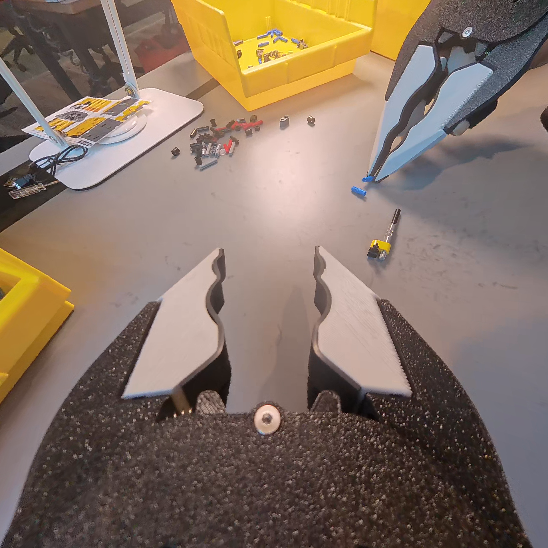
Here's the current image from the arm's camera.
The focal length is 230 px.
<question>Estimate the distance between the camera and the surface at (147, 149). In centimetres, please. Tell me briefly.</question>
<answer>The surface at (147, 149) sits 31.2 cm from the camera.</answer>
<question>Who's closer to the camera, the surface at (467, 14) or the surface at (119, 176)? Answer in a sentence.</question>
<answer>From the camera's viewpoint, the closer of the surface at (467, 14) and the surface at (119, 176) is the surface at (467, 14).</answer>
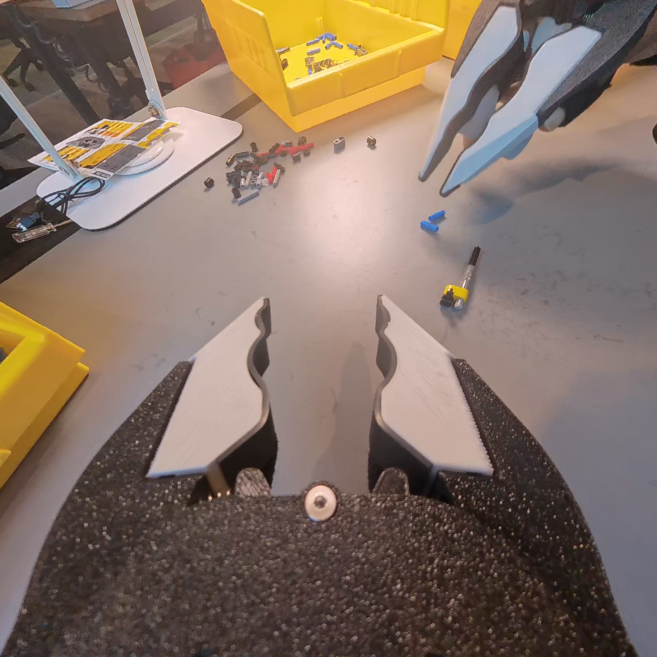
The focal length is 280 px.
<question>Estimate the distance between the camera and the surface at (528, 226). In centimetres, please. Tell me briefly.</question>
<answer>The surface at (528, 226) sits 22.3 cm from the camera.</answer>
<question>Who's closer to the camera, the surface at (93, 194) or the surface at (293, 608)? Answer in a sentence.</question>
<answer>From the camera's viewpoint, the closer of the surface at (93, 194) and the surface at (293, 608) is the surface at (293, 608).</answer>
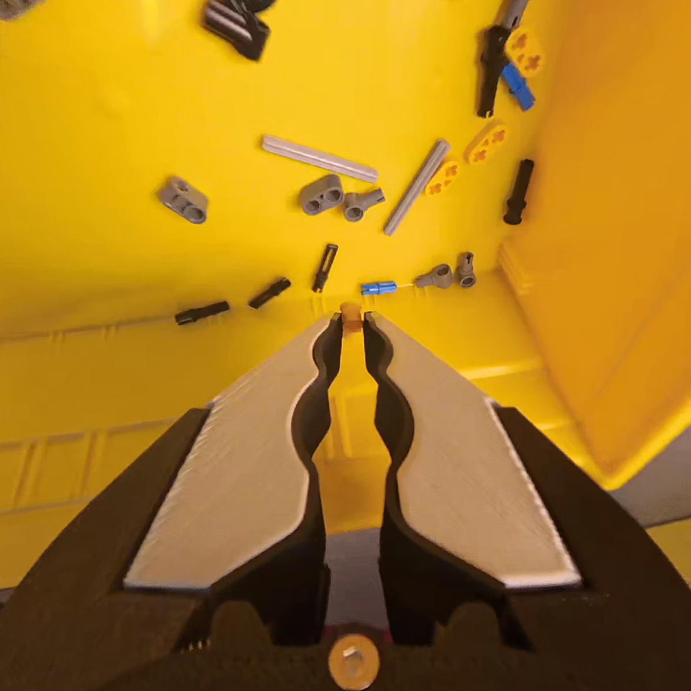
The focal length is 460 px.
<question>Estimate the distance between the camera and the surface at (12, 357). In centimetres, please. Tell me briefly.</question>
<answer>The surface at (12, 357) sits 20.1 cm from the camera.</answer>
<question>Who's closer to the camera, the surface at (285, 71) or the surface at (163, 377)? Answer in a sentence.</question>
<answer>From the camera's viewpoint, the closer of the surface at (285, 71) and the surface at (163, 377) is the surface at (285, 71).</answer>
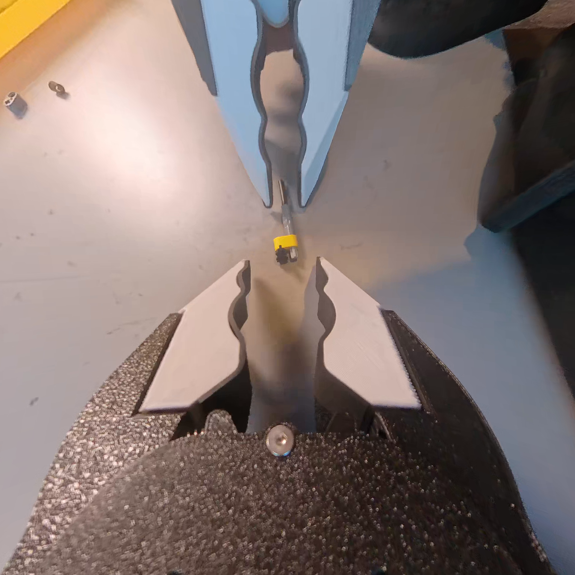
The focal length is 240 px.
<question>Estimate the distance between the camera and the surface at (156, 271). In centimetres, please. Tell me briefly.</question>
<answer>The surface at (156, 271) sits 16.2 cm from the camera.</answer>
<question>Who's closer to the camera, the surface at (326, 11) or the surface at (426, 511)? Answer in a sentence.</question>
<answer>From the camera's viewpoint, the closer of the surface at (326, 11) and the surface at (426, 511) is the surface at (426, 511).</answer>
